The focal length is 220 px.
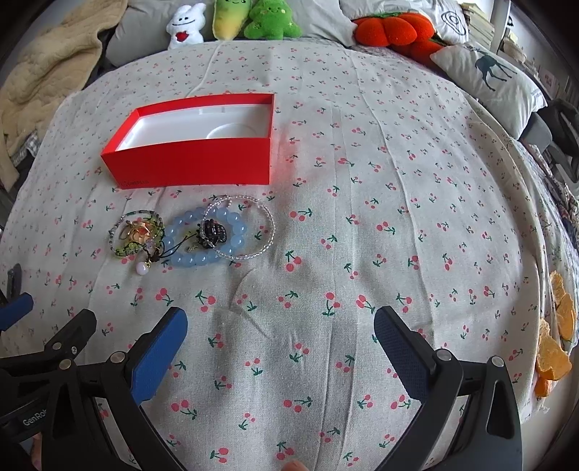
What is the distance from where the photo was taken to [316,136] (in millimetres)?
250

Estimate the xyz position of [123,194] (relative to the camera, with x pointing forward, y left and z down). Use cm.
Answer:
(20.1, 18.2, -5.7)

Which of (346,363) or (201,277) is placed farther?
(201,277)

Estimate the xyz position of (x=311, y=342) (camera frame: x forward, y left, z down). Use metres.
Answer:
(0.139, -0.019, 0.066)

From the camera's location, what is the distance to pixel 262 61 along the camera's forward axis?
32.3cm

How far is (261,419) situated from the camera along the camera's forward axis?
0.369ft

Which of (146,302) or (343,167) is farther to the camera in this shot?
(343,167)

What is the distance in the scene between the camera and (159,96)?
0.29 meters

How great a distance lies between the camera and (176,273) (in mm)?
166

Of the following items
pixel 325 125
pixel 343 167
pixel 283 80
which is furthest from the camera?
pixel 283 80

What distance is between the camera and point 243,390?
12.1cm

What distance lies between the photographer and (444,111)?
31.0 cm

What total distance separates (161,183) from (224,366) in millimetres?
191

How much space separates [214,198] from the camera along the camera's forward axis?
0.20 metres

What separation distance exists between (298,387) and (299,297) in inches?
2.51

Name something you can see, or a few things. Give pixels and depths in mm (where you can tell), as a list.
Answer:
- clear bead bracelet (253,225)
- beige blanket (39,79)
- pink bead (141,268): 165 mm
- orange plush (394,32)
- deer pillow (488,75)

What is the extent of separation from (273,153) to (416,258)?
0.19 metres

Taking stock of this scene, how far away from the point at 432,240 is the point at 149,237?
27.1 centimetres
